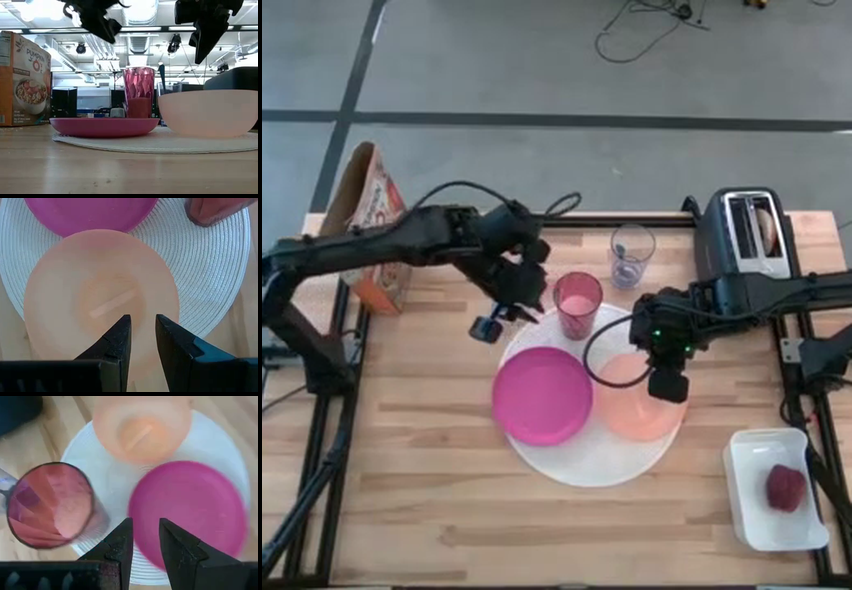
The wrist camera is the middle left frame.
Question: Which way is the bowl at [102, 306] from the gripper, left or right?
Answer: left

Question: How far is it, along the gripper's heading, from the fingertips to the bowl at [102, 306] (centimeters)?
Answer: 12.1

